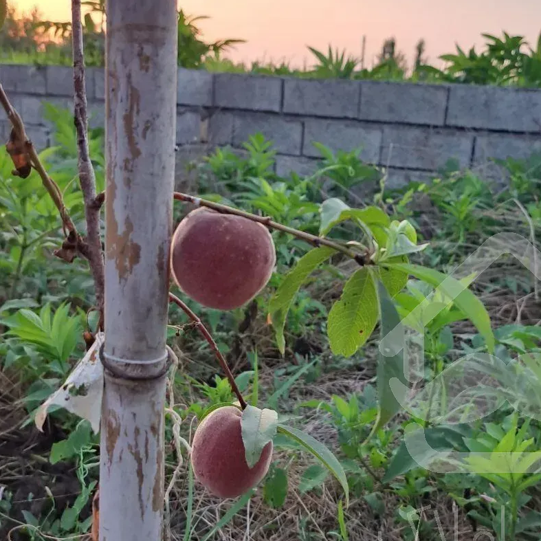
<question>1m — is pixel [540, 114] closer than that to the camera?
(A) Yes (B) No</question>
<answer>(B)</answer>
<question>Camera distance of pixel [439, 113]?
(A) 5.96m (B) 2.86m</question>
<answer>(B)</answer>
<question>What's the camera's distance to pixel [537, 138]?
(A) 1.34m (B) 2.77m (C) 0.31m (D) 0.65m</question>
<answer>(B)</answer>
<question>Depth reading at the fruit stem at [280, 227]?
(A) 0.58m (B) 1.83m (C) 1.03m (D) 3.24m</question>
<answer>(A)</answer>
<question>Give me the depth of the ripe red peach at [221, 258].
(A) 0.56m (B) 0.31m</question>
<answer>(A)</answer>
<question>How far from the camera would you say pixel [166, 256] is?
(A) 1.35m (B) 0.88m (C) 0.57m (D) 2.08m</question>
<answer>(C)</answer>
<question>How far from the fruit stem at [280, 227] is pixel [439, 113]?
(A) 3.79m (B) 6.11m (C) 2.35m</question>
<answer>(C)</answer>
